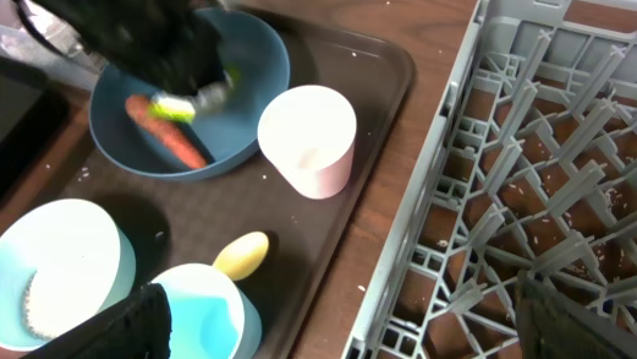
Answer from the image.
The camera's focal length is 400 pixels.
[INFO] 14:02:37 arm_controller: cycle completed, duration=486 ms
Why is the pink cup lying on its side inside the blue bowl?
The pink cup isn't in the bowl; it stands upright beside it on the tray.
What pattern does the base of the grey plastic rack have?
An open criss-cross lattice
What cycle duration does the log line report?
The log line reports a cycle duration of 486 ms.
Depth reading at the spot at pixel 511,52? [millimetres]
~386 mm
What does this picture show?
A dark tray holds a blue bowl with a carrot-like item, some cups and a small yellow object, next to a grey plastic dish rack on a wooden surface.
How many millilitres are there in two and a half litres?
2,500 millilitres
which is nearer, the spot at pixel 547,74 or the spot at pixel 47,141
The spot at pixel 547,74
Say the depth of the rack at pixel 583,136. [millimetres]
~310 mm
